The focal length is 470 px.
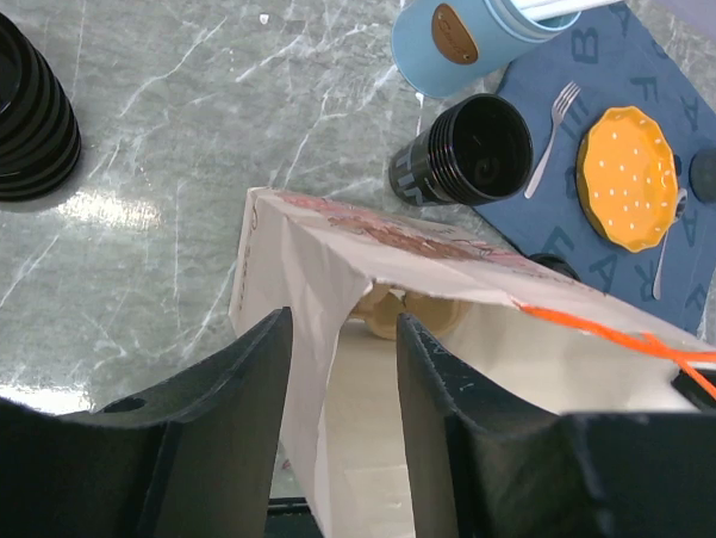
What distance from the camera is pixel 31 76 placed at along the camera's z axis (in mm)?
266

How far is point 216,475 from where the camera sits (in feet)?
0.239

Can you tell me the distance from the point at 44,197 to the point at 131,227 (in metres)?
0.063

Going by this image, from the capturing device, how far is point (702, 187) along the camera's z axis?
0.711 meters

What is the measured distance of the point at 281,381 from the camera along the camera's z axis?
0.128 meters

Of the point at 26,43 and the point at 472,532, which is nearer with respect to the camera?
the point at 472,532

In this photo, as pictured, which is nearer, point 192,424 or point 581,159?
point 192,424

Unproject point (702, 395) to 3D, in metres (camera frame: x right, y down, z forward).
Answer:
(0.181, 0.066, 0.241)

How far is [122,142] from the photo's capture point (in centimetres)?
37.6

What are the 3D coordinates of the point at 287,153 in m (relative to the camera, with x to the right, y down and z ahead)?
(-0.066, -0.108, 0.436)

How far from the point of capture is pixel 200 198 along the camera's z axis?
40.1 cm

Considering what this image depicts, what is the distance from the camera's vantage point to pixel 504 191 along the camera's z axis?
399mm

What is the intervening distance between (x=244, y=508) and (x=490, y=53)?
427 mm

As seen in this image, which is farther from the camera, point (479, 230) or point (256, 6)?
point (479, 230)

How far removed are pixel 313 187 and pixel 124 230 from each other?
0.169 metres

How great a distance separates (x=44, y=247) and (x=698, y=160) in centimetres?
86.1

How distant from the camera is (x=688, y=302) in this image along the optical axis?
2.306 ft

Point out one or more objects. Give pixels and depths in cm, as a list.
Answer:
- lidless black cup (477, 150): 43.9 cm
- blue straw cup (471, 31): 40.0 cm
